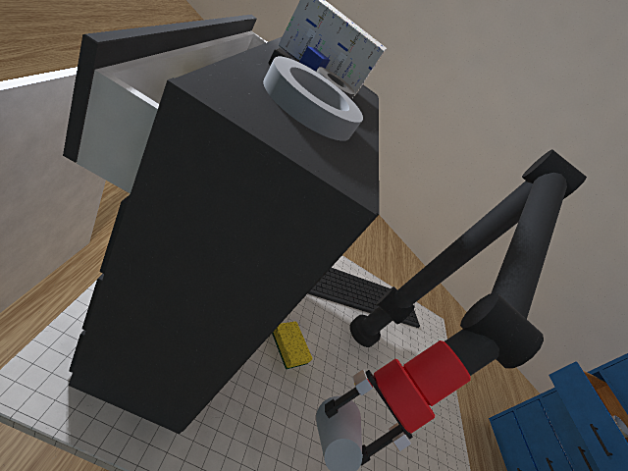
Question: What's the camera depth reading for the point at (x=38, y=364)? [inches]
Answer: 21.3 in

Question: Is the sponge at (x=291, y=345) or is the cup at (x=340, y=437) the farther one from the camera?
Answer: the sponge

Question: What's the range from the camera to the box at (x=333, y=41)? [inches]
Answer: 19.2 in

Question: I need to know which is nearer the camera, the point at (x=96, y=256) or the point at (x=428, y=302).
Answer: the point at (x=96, y=256)

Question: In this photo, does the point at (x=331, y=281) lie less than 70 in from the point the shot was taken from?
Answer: yes

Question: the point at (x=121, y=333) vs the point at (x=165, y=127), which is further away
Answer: the point at (x=121, y=333)

